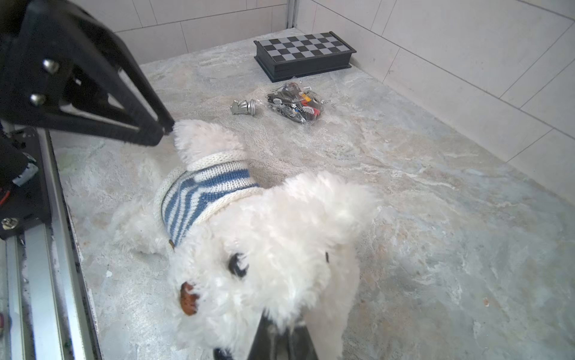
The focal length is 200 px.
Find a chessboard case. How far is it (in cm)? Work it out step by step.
Position in the image: (312, 61)
Endpoints: (257, 62), (355, 50)
Size in pixels = sqrt((355 - 257)**2 + (62 - 50)**2) = 99 px
True size ~ 26.4 cm
Distance = focal length * true size / size in pixels = 200 * 26.4 / 99 = 53.3 cm
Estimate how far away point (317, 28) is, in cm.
66.3
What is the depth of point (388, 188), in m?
0.356
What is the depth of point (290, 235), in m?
0.096
